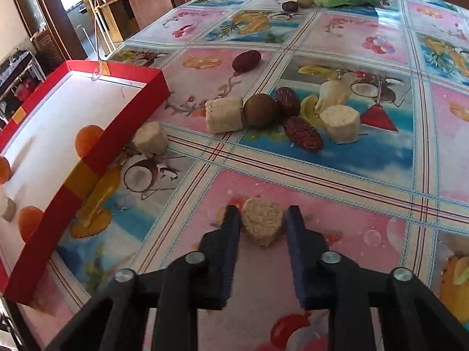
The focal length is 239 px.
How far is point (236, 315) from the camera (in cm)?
9.7
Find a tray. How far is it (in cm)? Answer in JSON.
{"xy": [83, 173], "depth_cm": 14.5}
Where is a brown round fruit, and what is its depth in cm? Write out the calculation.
Location: (260, 115)
Endpoints: (242, 111), (279, 111)
Size in the image = 279 - 242 = 37 px
Real size ≈ 2.5 cm
Distance = focal length · real size / size in the image = 239 · 2.5 / 37 = 16.1 cm
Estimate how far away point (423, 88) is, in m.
0.180
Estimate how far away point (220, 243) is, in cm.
8.8
